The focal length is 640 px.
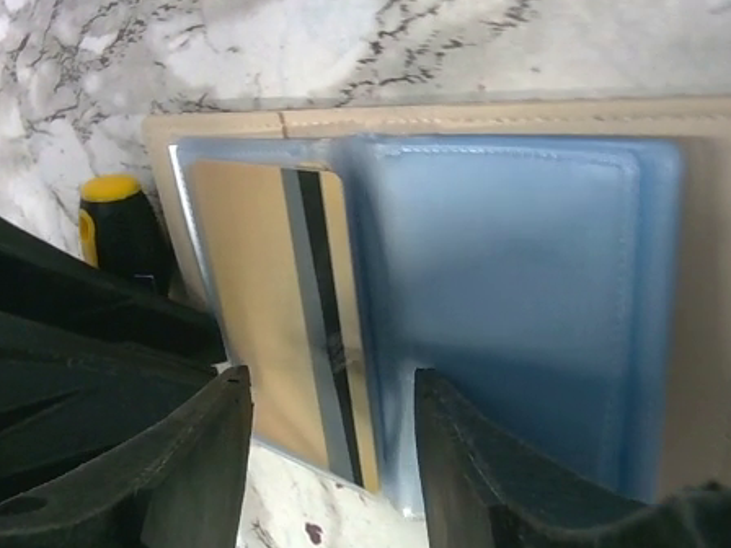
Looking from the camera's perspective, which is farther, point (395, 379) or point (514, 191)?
point (395, 379)

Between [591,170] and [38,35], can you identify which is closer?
[591,170]

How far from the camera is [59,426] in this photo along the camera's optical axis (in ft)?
0.528

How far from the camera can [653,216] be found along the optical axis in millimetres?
105

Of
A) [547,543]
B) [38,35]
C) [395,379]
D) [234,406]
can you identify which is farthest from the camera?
[38,35]

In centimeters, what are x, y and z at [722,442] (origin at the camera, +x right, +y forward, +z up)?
(6.3, 11.2, -3.0)

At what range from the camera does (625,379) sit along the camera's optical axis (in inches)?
4.55

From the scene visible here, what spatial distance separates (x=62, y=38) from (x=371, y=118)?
134mm

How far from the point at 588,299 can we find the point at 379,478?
0.079 m

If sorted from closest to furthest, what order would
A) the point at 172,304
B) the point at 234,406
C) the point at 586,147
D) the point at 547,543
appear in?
the point at 547,543
the point at 586,147
the point at 234,406
the point at 172,304

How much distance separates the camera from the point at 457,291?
5.24 inches

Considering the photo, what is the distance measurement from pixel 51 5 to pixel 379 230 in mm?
150

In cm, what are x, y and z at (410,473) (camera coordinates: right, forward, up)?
(1.1, 16.2, -5.1)

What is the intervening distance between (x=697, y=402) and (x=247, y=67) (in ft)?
0.412

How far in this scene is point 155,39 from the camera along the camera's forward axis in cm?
18.2

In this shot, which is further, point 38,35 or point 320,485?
point 38,35

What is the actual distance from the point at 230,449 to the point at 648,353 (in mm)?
80

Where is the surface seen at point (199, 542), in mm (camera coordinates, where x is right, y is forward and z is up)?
(-27, 101, -43)

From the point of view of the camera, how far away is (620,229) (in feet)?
0.355

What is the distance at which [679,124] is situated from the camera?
102mm

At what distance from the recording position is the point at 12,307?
0.569 feet

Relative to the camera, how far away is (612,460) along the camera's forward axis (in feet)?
0.400

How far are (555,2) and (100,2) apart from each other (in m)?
0.145
